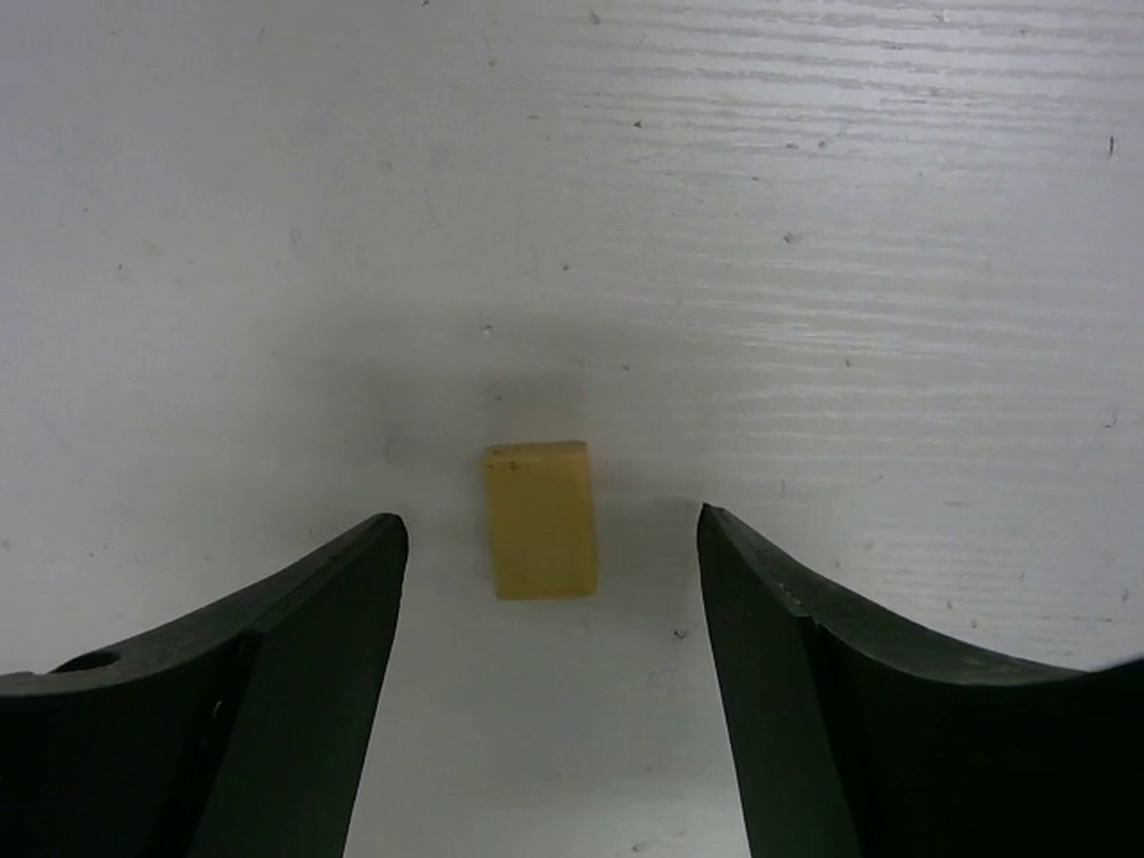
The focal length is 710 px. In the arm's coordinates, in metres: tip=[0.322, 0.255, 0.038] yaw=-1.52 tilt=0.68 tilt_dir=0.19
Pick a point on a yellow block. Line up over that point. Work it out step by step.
Yellow block: at (542, 519)
Going straight down, the gripper lands at: (550, 525)
Offset right in the picture ≈ -0.001 m
Offset up in the picture ≈ 0.002 m
Picture right, in the arm's axes = (cos(yaw), sin(yaw)) = (cos(-1.52), sin(-1.52)) = (0.051, -0.999)
Picture up, in the arm's axes = (-sin(yaw), cos(yaw)) = (0.999, 0.051)
Move = offset right × picture right + offset up × picture up = -0.001 × (0.051, -0.999) + 0.002 × (0.999, 0.051) = (0.002, 0.001) m
New position = tip + move = (0.322, 0.255) + (0.002, 0.001) = (0.324, 0.256) m
Length of the move = √(0.002² + 0.001²) = 0.002 m
Already lined up (within 0.02 m)? 0.002 < 0.02, so yes
